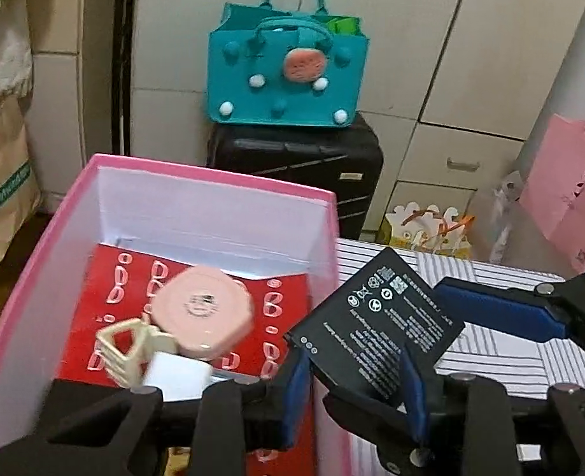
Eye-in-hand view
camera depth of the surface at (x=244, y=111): 90 cm.
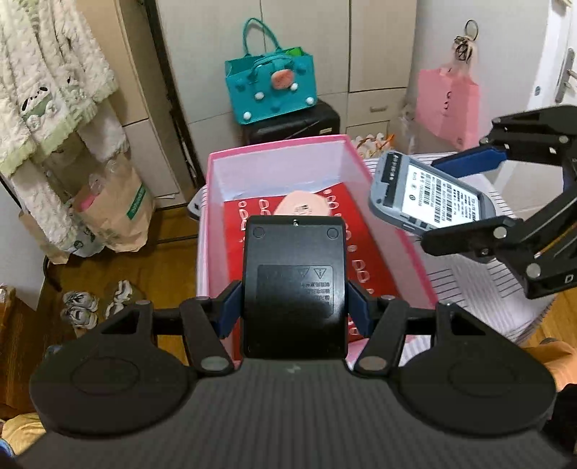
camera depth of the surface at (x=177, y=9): 63 cm.
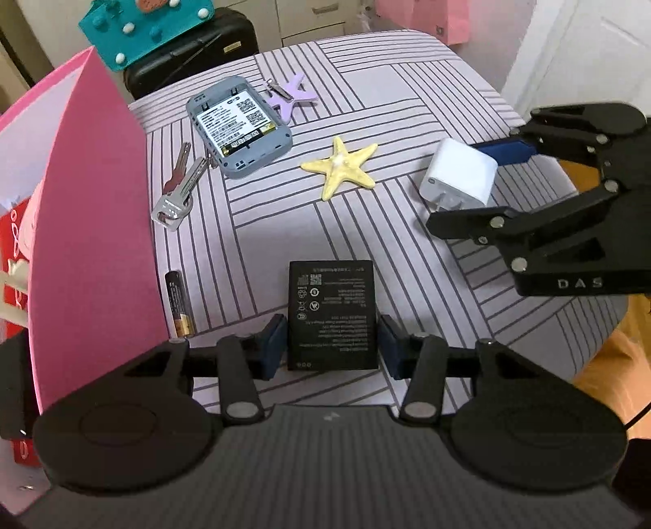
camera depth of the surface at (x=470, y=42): 57 cm.
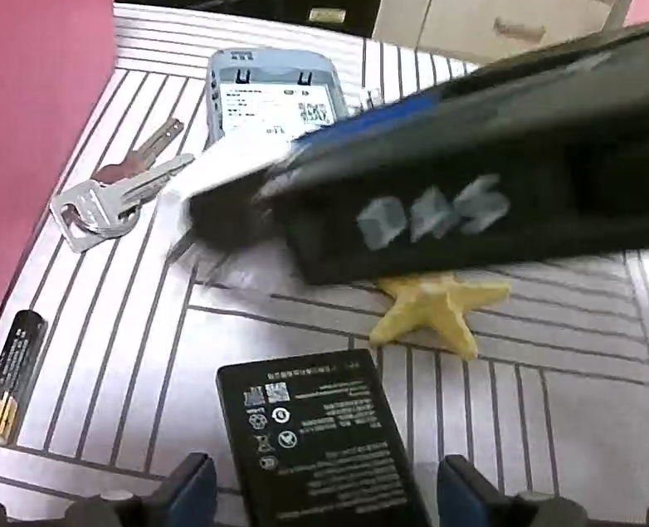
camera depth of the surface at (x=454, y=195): 8 cm.
